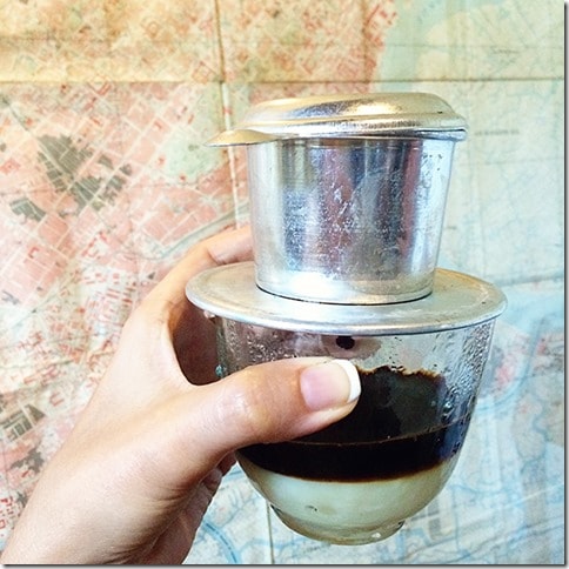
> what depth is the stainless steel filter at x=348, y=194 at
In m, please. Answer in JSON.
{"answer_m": 0.280}
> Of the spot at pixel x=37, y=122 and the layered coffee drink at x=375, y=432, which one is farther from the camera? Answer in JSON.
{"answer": "spot at pixel x=37, y=122"}
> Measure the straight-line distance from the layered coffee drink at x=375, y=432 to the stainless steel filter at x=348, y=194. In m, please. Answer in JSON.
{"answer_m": 0.071}
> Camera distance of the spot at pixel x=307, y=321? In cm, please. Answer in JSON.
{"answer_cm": 26.8}
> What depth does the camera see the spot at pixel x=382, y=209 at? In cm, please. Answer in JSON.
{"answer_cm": 28.2}
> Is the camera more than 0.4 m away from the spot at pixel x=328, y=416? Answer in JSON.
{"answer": false}
